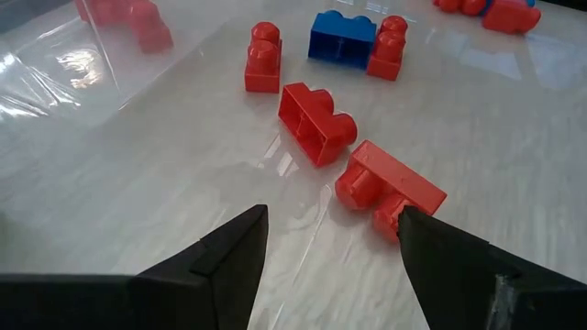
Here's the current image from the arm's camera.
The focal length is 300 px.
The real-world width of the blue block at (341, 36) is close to 4 cm.
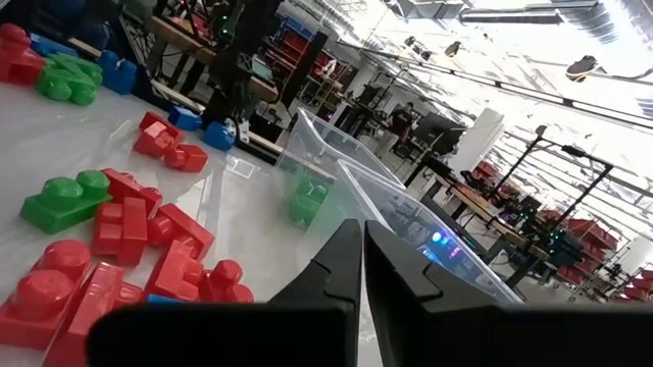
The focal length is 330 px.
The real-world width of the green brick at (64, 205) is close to 4 cm.
